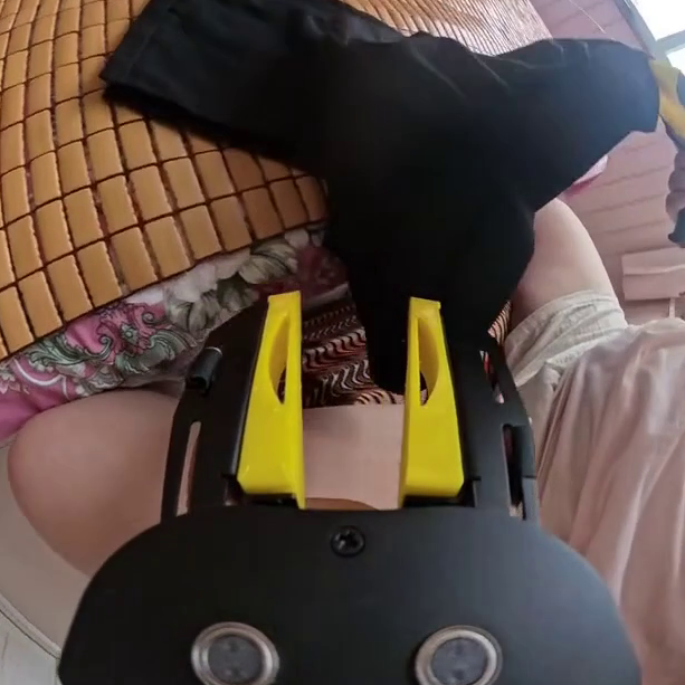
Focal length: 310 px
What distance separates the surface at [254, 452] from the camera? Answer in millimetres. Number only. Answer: 72
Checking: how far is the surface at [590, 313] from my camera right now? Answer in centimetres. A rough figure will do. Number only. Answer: 33
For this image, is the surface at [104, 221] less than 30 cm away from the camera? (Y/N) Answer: Y
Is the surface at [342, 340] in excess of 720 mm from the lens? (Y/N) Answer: N
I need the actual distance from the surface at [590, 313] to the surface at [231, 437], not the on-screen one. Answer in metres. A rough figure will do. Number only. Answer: 0.43
